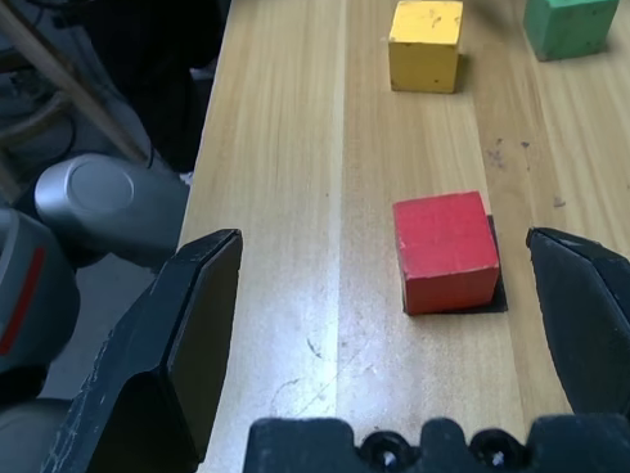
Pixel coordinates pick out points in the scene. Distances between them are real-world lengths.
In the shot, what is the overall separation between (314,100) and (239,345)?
164 millimetres

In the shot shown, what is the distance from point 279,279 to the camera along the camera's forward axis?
0.859ft

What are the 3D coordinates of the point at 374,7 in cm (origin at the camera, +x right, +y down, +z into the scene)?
(4.4, -16.8, 36.5)

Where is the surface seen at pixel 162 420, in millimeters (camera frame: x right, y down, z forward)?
(-26, 31, 86)

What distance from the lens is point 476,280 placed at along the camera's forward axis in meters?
0.215

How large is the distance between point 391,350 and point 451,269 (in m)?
0.051

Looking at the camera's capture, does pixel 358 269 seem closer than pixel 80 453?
No

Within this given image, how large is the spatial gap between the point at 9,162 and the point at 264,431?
141.6cm

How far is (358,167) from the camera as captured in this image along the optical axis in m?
0.291

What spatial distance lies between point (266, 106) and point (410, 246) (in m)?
0.159

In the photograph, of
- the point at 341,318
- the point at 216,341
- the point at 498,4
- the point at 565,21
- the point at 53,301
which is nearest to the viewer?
the point at 216,341

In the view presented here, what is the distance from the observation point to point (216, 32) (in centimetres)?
105.7

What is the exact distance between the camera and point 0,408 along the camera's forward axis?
14.71 inches

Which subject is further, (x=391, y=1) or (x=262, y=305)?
(x=391, y=1)

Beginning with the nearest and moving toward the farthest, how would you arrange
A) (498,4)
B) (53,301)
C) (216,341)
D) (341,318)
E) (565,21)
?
(216,341) < (341,318) < (565,21) < (498,4) < (53,301)

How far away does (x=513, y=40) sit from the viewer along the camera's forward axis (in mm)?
327

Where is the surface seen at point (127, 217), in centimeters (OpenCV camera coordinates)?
(-17.5, -1.8, 47.9)

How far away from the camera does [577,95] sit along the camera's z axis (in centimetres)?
29.4

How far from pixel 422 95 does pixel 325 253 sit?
0.124 metres

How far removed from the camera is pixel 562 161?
0.894ft

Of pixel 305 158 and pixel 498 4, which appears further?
pixel 498 4

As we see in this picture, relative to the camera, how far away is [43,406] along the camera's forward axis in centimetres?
38.6

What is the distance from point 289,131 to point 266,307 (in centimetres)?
11.7
